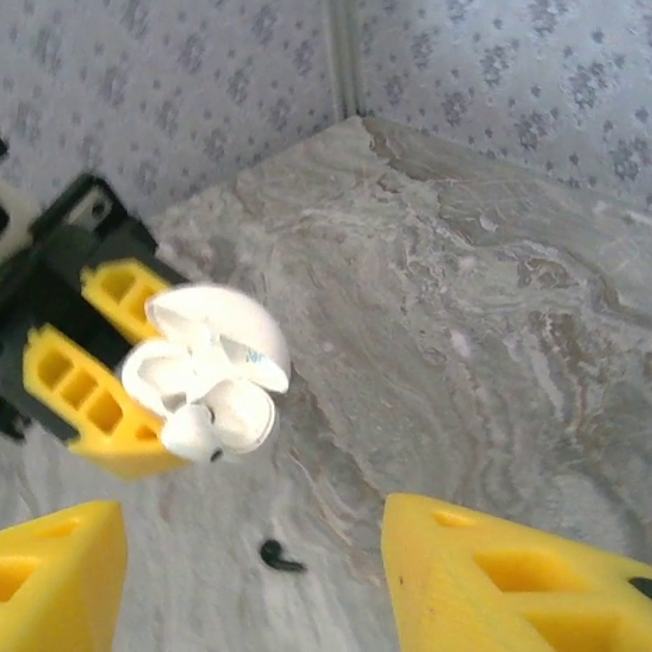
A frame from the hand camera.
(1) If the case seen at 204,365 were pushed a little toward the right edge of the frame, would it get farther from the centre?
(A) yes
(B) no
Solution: B
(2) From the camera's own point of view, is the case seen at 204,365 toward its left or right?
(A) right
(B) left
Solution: B
